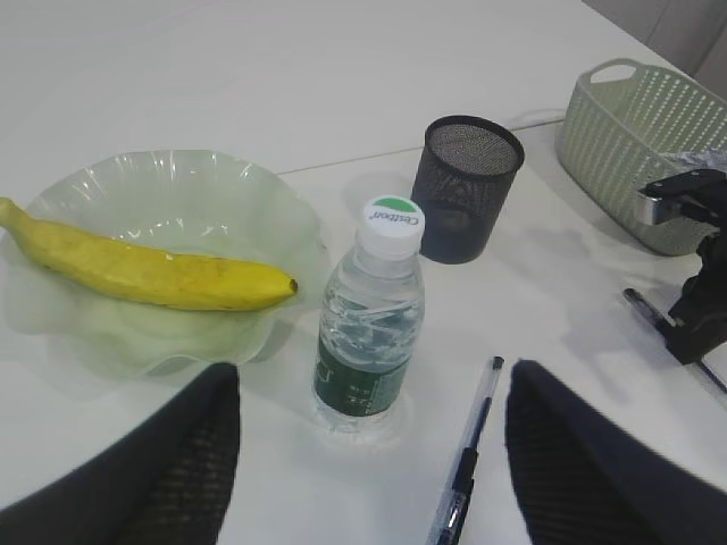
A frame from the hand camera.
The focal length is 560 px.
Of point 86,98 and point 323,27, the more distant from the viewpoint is point 323,27.
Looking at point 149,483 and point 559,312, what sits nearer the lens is point 149,483.
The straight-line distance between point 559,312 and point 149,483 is 45.8 cm.
